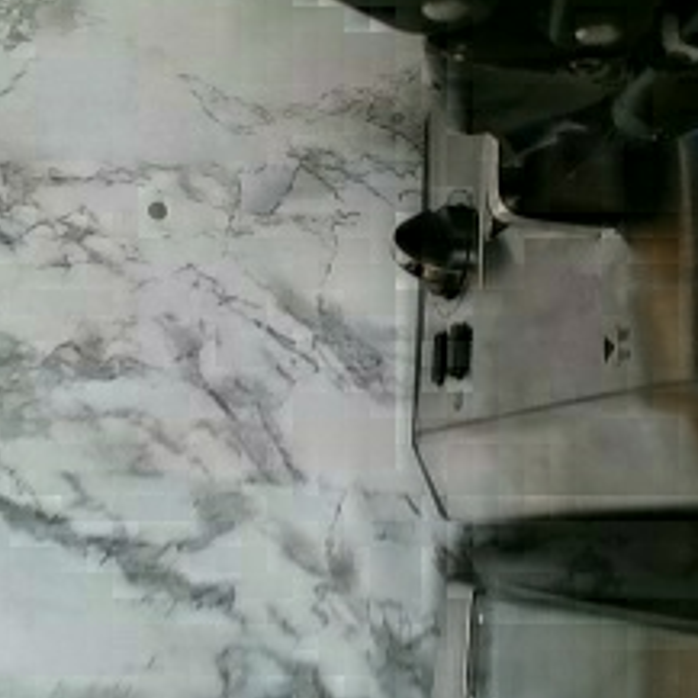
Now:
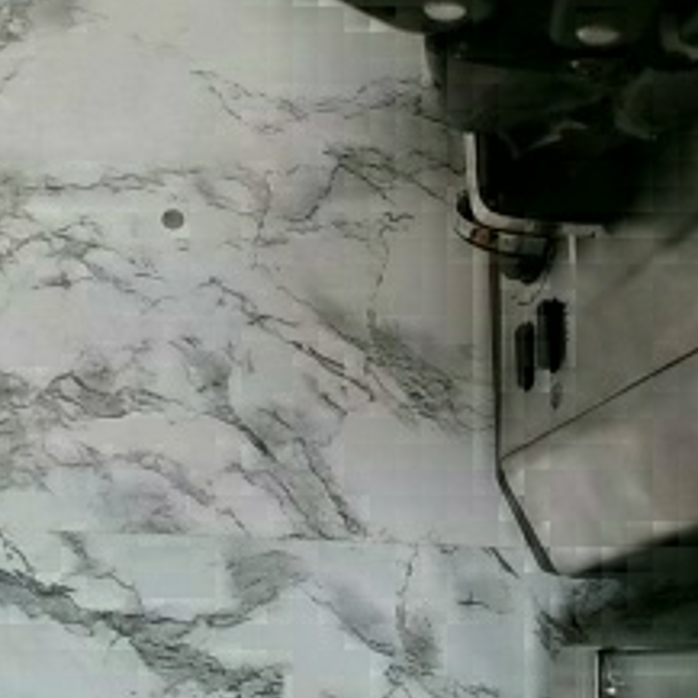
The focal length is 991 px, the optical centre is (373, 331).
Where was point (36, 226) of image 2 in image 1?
[42, 213]
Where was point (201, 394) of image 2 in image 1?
[177, 362]
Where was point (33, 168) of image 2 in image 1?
[40, 161]
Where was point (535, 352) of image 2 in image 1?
[447, 359]
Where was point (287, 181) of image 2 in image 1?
[256, 179]
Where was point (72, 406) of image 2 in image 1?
[72, 370]
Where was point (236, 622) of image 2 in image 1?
[200, 547]
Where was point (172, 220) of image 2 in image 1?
[157, 211]
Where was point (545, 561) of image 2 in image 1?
[443, 512]
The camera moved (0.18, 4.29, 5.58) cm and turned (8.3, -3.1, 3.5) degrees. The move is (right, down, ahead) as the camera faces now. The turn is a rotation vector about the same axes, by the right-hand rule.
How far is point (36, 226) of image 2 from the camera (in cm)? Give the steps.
Same point in image 1: (42, 213)
Lens distortion: small
Corrected for the turn = (42, 213) rotated by (-8.3, 3.1, -3.5) degrees = (100, 376)
Parallax in y = 376 - 226 = 150 px
Pixels from centre = 376 - 331 = 45 px
Depth = (focal length * move down - pixels from centre * move ahead) / parallax = (991 * 4.29 - 45 * 5.58) / 150 = (4251.39 - 251.1) / 150 = 4000.29 / 150 = 26.7 cm
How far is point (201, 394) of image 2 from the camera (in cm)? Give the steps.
Same point in image 1: (177, 362)
Lens distortion: small
Corrected for the turn = (177, 362) rotated by (-8.3, 3.1, -3.5) degrees = (236, 517)
Parallax in y = 517 - 394 = 123 px
Pixels from centre = 517 - 331 = 186 px
Depth = (focal length * move down - pixels from centre * move ahead) / parallax = (991 * 4.29 - 186 * 5.58) / 123 = (4251.39 - 1037.88) / 123 = 3213.51 / 123 = 26.1 cm
